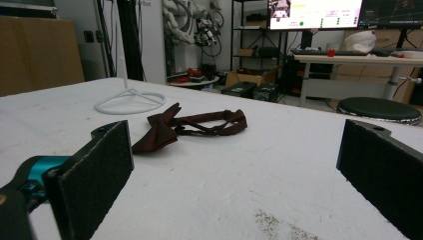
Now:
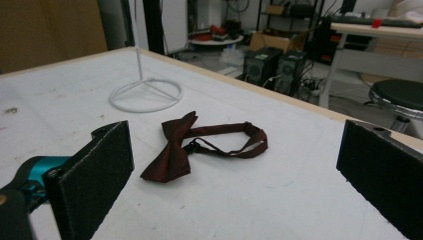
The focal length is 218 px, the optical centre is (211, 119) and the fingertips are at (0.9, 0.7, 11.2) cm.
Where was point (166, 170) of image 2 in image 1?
[154, 142]
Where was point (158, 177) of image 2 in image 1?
[146, 147]
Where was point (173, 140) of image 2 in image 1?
[159, 121]
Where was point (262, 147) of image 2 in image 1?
[242, 125]
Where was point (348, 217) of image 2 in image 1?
[324, 164]
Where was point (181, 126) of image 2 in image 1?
[165, 113]
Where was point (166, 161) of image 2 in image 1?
[153, 136]
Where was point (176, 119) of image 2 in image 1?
[160, 113]
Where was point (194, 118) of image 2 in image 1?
[177, 108]
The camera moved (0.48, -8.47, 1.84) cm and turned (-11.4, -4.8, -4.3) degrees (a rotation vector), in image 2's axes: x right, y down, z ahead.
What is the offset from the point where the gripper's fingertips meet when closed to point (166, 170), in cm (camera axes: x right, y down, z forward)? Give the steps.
Same point in image 1: (154, 142)
Lens distortion: small
Without the rotation = (154, 142) rotated by (11.4, 4.8, 4.3) degrees = (173, 95)
Shift in y = 95 - 170 = -75 px
Pixels from centre = 95 - 119 = -24 px
Depth = (focal length * move down - pixels from centre * move ahead) / shift = (218 * (-8.47) - (-24) * 1.84) / (-75) = (-1846.46 - (-44.16)) / (-75) = -1802.3 / (-75) = 24.0 cm
Right of the camera = (x - centre x) * depth / focal length = (166 - 211) * 24.0 / 218 = -5.0 cm
Down from the camera = (y - centre y) * depth / focal length = (170 - 119) * 24.0 / 218 = 5.6 cm
Offset = (right, down, depth) - fingertips = (-5.0, 5.6, 24.0) - (0.9, 0.7, 11.2) = (-5.9, 4.9, 12.8) cm
Is that point where the fingertips would close? no
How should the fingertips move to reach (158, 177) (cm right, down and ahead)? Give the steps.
Same point in image 1: (146, 147)
Lens distortion: small
Without the rotation = (146, 147) rotated by (11.4, 4.8, 4.3) degrees = (165, 99)
Shift in y = 99 - 177 = -78 px
Pixels from centre = 99 - 119 = -20 px
Depth = (focal length * move down - pixels from centre * move ahead) / shift = (218 * (-8.47) - (-20) * 1.84) / (-78) = (-1846.46 - (-36.8)) / (-78) = -1809.66 / (-78) = 23.2 cm
Right of the camera = (x - centre x) * depth / focal length = (158 - 211) * 23.2 / 218 = -5.6 cm
Down from the camera = (y - centre y) * depth / focal length = (177 - 119) * 23.2 / 218 = 6.2 cm
Offset = (right, down, depth) - fingertips = (-5.6, 6.2, 23.2) - (0.9, 0.7, 11.2) = (-6.5, 5.5, 12.0) cm
Is that point where the fingertips would close? no
